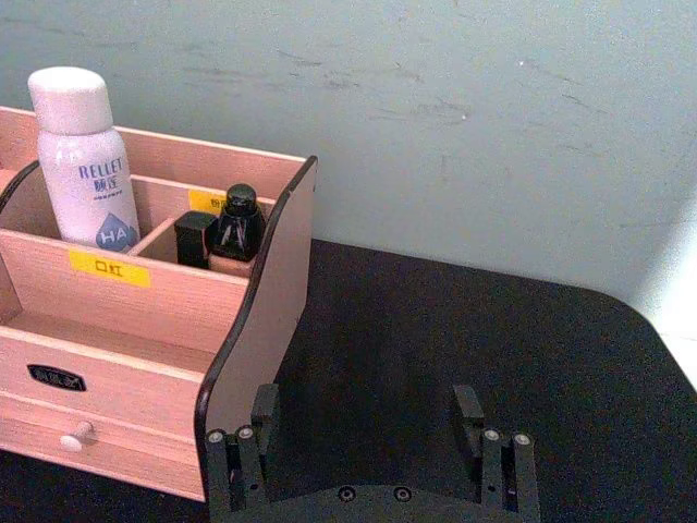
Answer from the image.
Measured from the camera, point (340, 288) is 41.3 cm away.
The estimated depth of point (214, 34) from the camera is 39.2 cm.
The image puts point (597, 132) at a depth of 38.2 cm.
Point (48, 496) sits 22.8 cm from the camera.
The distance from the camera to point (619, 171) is 39.6 cm.
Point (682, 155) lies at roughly 38.0 cm from the camera.
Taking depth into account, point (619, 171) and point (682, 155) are 5.0 cm apart.
